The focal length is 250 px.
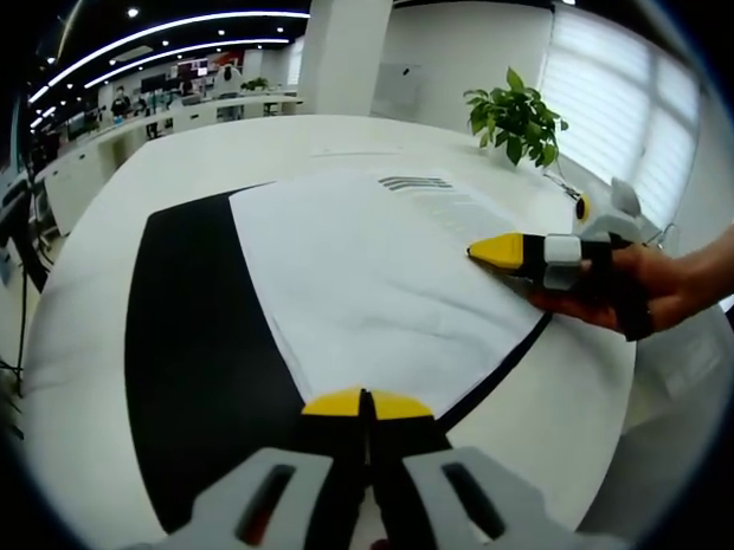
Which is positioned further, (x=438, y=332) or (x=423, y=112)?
(x=423, y=112)

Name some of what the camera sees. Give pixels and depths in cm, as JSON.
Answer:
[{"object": "potted plant", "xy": [516, 117], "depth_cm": 60.4}, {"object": "folder", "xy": [185, 347], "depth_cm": 12.0}]

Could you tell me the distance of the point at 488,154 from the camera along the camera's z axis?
2.776ft

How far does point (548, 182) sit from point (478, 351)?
1071 mm

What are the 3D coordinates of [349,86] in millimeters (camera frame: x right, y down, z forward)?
(-191, -2148, 2255)

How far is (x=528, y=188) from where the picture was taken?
0.571m

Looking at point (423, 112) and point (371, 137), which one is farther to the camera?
point (423, 112)

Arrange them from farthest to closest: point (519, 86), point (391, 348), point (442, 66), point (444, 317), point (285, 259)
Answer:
point (442, 66), point (519, 86), point (285, 259), point (444, 317), point (391, 348)

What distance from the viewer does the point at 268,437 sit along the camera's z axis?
9.6 cm

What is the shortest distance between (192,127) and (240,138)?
1.701m

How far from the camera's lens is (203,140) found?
0.483 m

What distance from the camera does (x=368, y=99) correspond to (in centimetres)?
252.4

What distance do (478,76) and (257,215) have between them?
2.951m

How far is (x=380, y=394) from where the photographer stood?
103 mm

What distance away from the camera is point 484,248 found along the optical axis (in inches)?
7.79

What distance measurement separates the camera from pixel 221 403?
0.103m

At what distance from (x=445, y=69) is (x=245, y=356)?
10.879 ft

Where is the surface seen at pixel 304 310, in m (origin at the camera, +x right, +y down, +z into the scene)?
(-0.040, 0.023, 0.156)
